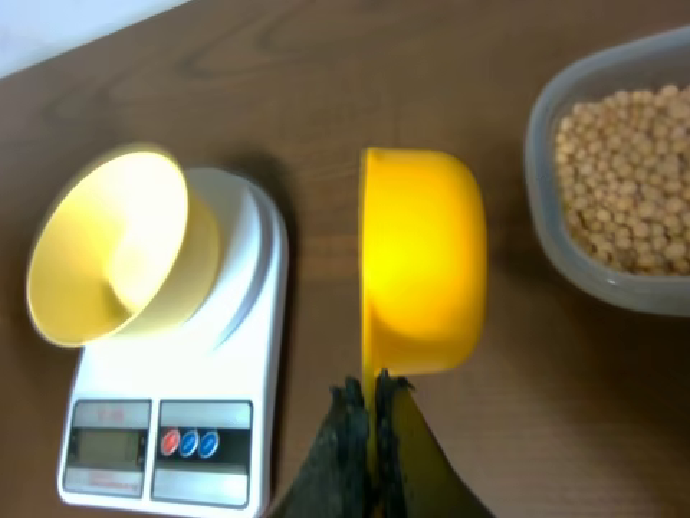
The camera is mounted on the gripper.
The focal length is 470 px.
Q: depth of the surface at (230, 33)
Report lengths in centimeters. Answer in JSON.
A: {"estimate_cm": 45.7}
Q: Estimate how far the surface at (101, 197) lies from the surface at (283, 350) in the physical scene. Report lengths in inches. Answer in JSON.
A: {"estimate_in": 6.0}
